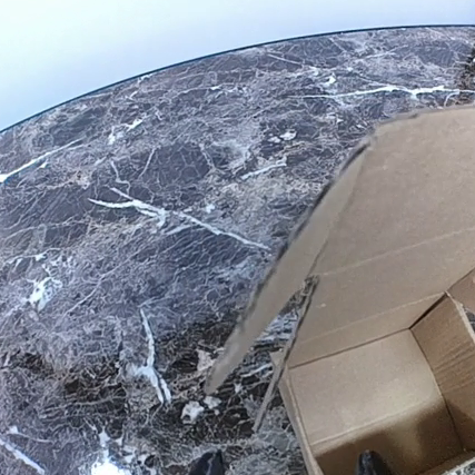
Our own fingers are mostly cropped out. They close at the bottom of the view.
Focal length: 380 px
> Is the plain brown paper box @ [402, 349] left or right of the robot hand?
right
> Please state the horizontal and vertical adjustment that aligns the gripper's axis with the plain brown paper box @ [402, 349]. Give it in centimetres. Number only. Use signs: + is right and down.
(7.9, 7.1)
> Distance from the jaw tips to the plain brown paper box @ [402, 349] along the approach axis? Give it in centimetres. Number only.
15.0
